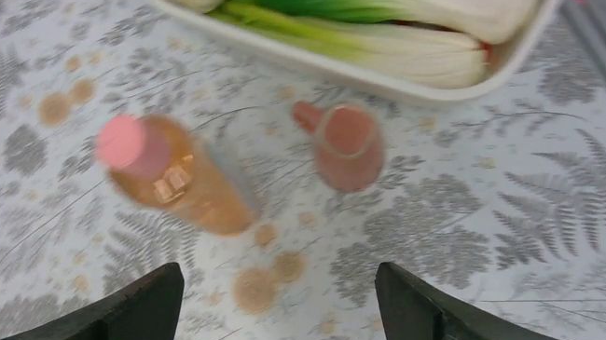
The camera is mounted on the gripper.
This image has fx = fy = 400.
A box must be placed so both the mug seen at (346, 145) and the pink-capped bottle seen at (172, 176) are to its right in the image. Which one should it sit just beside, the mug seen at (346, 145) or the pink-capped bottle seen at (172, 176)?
The pink-capped bottle.
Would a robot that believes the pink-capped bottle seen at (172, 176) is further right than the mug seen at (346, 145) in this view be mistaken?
Yes.
